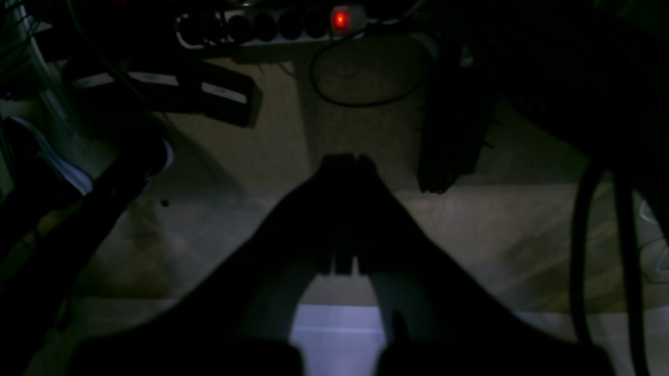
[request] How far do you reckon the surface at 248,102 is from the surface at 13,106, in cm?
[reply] 58.7 cm
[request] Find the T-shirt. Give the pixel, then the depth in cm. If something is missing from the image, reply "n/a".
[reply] n/a
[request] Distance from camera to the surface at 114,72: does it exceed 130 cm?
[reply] no
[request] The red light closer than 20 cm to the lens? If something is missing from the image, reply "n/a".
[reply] no
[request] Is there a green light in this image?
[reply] no
